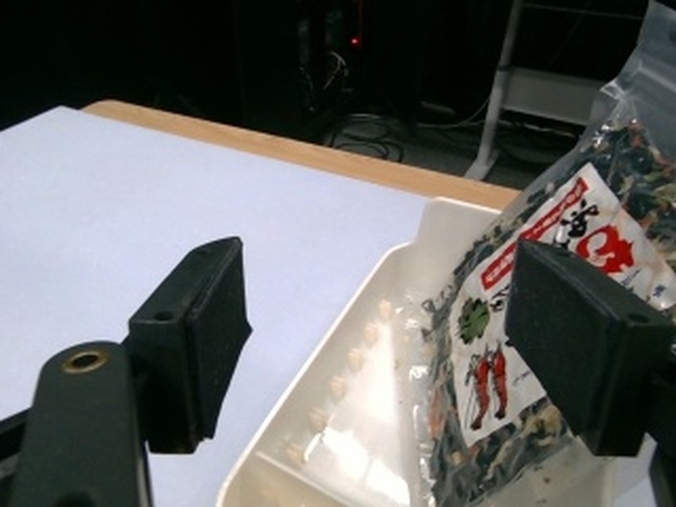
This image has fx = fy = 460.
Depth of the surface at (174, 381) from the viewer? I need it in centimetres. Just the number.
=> 7.0
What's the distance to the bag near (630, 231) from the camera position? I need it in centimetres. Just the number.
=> 18.2
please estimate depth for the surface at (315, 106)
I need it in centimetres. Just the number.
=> 185.7
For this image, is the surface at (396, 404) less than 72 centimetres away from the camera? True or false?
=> True.
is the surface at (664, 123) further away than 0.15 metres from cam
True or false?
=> True.
